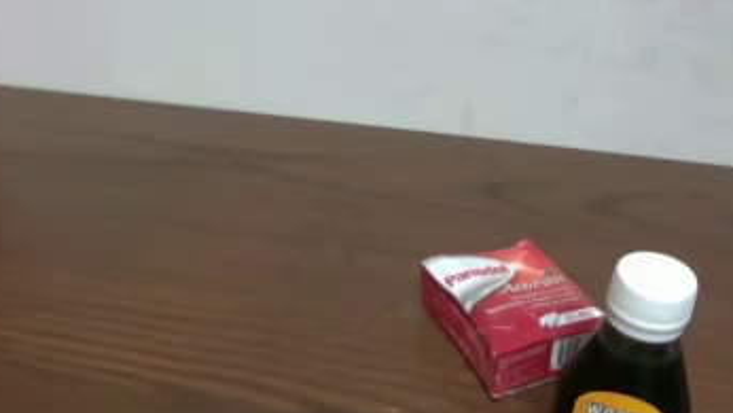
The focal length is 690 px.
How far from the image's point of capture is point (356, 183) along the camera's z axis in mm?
537

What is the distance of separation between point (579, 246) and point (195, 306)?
24.9 centimetres

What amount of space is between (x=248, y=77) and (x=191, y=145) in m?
0.089

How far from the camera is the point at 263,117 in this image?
65.0 centimetres

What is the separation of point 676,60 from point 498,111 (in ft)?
0.497

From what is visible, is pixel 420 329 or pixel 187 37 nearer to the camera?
pixel 420 329

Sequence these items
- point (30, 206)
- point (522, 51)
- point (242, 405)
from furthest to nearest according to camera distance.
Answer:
point (522, 51), point (30, 206), point (242, 405)

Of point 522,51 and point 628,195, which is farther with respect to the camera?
point 522,51

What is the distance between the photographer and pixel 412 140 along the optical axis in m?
0.608

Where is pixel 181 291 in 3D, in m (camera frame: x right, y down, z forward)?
(-0.106, 0.050, 0.414)

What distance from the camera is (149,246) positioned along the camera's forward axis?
45.6 centimetres

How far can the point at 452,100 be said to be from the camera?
1.975ft

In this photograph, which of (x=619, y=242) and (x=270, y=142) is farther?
(x=270, y=142)

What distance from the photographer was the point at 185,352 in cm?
36.6

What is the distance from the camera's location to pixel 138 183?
53.3 centimetres

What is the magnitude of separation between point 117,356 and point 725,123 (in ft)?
1.610

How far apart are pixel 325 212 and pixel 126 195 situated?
14.4 centimetres

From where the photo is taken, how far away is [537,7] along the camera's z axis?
1.788ft

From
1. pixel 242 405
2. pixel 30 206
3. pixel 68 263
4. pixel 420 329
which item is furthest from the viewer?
pixel 30 206

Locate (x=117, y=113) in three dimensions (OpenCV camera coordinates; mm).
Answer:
(-221, -83, 654)

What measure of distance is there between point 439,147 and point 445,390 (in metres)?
0.296

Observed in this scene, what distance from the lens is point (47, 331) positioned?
0.382 metres

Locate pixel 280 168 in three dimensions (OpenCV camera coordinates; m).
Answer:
(-0.065, -0.029, 0.558)
